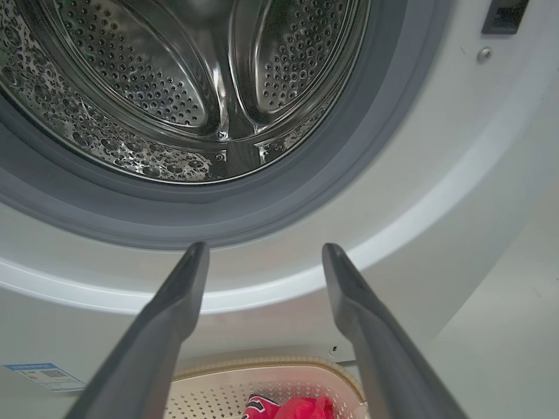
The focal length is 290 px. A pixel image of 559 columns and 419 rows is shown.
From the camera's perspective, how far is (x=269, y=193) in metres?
0.227

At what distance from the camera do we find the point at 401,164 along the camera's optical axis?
8.13 inches

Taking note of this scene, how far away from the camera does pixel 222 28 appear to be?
0.422 metres

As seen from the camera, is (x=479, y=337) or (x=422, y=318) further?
(x=479, y=337)

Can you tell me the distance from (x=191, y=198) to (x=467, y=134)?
215 millimetres

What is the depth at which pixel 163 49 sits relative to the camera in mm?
443

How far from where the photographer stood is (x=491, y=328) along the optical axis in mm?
481

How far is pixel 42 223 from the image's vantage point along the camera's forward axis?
0.672 ft

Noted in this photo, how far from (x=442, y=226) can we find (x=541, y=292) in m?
0.508

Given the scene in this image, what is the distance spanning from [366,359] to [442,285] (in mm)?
272

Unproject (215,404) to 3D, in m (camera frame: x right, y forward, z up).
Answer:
(-0.078, 0.330, -0.239)

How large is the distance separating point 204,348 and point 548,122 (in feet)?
1.179

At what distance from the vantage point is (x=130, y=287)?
10.16 inches

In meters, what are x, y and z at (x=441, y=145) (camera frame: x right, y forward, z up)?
(0.110, 0.197, 0.043)

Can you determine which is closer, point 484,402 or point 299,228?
point 299,228

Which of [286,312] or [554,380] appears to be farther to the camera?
[554,380]

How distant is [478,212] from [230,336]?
0.263 m

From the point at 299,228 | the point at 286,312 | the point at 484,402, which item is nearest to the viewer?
the point at 299,228

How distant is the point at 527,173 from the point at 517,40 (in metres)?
0.091

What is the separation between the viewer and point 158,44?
0.439 m

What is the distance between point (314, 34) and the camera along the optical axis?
0.450 m

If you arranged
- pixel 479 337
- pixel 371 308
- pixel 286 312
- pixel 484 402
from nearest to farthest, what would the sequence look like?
pixel 371 308 < pixel 286 312 < pixel 484 402 < pixel 479 337

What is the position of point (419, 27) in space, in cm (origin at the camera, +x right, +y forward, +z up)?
(7.1, 14.9, 9.3)
